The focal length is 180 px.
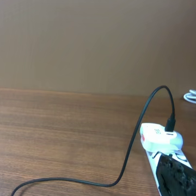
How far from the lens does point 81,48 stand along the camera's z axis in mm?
580

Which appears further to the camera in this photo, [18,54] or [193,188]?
[18,54]

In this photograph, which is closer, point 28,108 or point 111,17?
point 28,108

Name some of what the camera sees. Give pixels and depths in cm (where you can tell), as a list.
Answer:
- socket [163,138]: 34.5 cm
- cable [130,145]

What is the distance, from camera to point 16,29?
0.543m

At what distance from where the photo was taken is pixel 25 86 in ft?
2.066

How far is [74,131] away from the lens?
1.414 ft

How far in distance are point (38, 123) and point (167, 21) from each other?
0.478 m

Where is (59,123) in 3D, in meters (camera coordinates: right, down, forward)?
(-0.101, 0.066, 0.454)

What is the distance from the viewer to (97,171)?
32.8 cm

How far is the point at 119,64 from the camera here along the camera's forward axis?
1.998 feet

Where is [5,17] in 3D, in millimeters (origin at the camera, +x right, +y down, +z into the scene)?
(-294, -259, 525)

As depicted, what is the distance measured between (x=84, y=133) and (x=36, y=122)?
0.131m

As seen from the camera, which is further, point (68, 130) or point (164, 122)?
point (164, 122)

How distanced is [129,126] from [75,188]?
0.231 m

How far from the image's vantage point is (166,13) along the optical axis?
54.9cm

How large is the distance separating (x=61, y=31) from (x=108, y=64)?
18.6cm

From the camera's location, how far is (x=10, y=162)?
1.044 ft
